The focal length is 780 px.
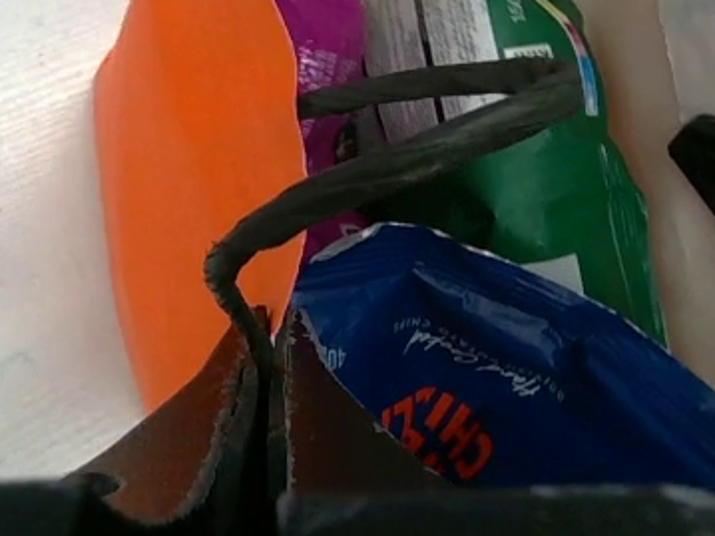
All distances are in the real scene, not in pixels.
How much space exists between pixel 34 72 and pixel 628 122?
0.252 metres

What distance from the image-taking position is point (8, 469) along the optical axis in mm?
335

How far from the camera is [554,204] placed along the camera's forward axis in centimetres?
22.9

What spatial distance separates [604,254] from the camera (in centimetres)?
23.3

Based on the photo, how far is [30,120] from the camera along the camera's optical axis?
1.103 ft

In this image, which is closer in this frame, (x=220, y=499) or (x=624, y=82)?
(x=220, y=499)

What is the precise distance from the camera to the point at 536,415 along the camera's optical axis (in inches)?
8.22

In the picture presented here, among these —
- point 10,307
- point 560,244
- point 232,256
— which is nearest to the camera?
point 232,256

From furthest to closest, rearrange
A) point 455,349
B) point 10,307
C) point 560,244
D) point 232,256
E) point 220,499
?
1. point 10,307
2. point 560,244
3. point 455,349
4. point 232,256
5. point 220,499

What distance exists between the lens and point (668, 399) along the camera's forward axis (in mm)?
200

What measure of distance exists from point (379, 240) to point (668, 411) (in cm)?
8.4

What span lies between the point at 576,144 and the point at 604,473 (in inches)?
3.67

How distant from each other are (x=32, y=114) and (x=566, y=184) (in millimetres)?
237

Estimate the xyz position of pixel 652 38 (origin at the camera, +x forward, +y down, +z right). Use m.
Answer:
(0.229, -0.068, 0.088)

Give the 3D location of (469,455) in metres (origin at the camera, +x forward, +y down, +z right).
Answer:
(0.212, 0.049, 0.029)

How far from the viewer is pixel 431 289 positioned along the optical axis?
0.659 ft

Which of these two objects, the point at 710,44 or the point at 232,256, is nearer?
the point at 232,256

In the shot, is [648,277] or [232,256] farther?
[648,277]

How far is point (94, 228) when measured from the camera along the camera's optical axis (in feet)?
1.143

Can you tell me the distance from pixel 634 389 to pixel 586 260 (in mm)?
45

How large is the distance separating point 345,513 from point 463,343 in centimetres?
17.5

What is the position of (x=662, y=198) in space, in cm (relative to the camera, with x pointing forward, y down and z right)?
(23.8, -2.1, 9.2)

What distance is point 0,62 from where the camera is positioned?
13.01 inches
